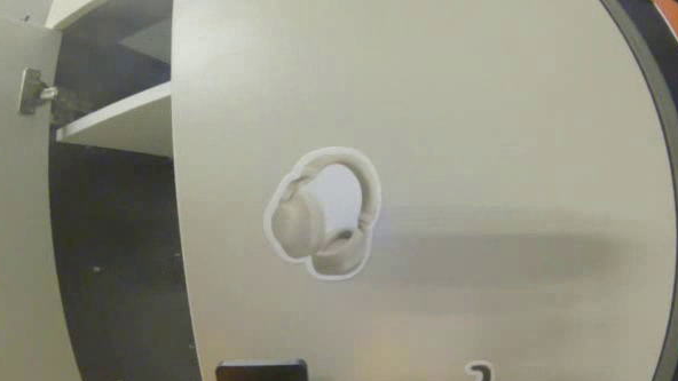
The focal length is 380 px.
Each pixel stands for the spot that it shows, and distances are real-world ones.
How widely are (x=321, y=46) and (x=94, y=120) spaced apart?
0.293 meters

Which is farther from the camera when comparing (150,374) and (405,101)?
(150,374)

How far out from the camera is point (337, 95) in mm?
155

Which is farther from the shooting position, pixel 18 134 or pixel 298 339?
pixel 18 134

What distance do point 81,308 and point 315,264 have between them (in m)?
0.334

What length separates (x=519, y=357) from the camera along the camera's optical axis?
0.127 metres

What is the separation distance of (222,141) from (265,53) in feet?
0.175

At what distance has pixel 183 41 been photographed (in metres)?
0.176

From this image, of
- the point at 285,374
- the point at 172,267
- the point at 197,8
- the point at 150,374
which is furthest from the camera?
the point at 172,267

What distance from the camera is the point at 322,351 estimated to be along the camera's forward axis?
0.470ft

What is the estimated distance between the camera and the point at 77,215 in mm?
335

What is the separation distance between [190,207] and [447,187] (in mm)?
115

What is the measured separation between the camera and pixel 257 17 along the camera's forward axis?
0.168m

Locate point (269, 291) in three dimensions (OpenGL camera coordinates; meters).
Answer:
(-0.030, -0.049, -0.150)

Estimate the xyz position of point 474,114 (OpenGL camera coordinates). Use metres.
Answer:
(0.056, 0.037, -0.143)

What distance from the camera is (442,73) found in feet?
0.483

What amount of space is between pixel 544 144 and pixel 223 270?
0.154 m

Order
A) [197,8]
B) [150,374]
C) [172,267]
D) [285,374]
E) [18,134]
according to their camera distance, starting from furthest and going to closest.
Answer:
[172,267] → [150,374] → [18,134] → [197,8] → [285,374]

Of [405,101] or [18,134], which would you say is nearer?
[405,101]

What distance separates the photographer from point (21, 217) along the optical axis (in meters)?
0.258

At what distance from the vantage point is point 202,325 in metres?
0.154

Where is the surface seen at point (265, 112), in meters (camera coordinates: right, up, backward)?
(-0.032, 0.041, -0.160)
